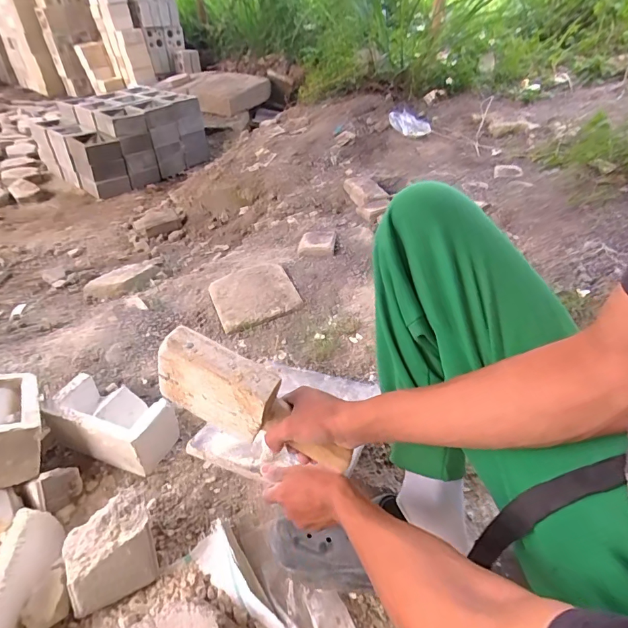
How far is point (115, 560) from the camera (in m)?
0.51
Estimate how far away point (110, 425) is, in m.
0.68
